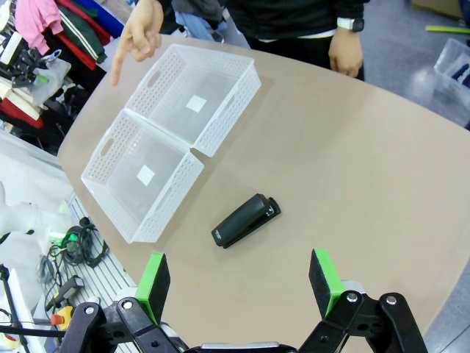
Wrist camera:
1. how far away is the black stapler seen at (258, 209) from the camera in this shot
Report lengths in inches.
16.4 inches
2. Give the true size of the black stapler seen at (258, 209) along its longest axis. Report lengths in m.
0.119 metres
